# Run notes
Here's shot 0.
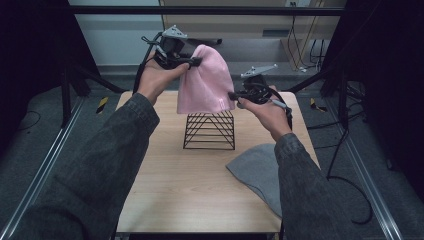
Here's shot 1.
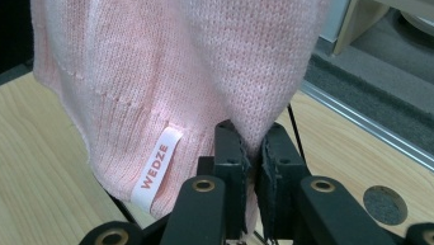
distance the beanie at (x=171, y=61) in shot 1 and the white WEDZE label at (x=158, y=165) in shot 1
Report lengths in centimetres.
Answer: 5.2 centimeters
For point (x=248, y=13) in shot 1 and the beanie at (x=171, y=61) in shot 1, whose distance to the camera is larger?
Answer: the beanie at (x=171, y=61) in shot 1
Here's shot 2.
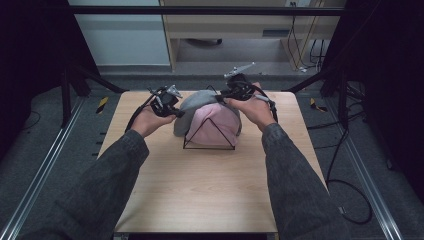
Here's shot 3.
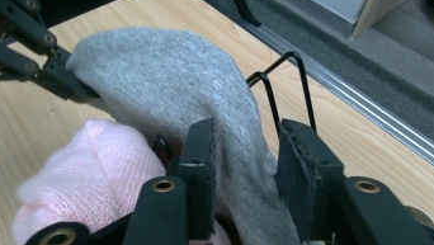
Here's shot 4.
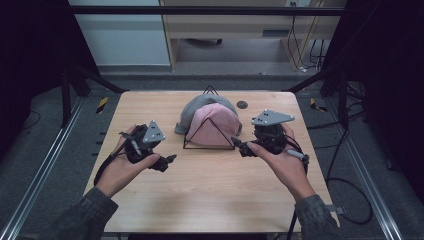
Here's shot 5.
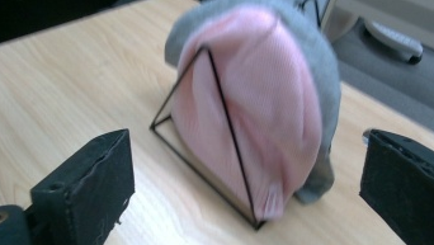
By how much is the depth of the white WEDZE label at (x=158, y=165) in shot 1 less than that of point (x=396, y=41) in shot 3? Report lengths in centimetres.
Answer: 115.3 centimeters
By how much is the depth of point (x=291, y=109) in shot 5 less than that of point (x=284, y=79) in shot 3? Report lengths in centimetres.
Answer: 16.8 centimeters
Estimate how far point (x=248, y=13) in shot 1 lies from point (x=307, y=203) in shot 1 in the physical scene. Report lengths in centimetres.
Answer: 5.5 centimeters
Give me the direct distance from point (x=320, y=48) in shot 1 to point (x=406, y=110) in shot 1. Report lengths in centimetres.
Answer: 52.2 centimeters
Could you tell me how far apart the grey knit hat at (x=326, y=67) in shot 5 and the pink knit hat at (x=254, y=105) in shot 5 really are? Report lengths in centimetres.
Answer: 7.2 centimeters
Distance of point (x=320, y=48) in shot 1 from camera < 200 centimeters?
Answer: yes
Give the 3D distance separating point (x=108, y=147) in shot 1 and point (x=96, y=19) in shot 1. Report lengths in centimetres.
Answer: 6.3 centimeters
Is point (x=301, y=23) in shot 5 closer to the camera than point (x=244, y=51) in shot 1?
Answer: no
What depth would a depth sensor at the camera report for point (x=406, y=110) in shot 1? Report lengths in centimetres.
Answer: 115.9 centimeters
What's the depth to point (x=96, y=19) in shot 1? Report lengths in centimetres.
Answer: 11.3 centimeters
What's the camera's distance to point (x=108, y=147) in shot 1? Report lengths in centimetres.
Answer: 14.3 centimeters
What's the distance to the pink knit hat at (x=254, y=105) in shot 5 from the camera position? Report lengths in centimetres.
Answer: 22.7 centimeters
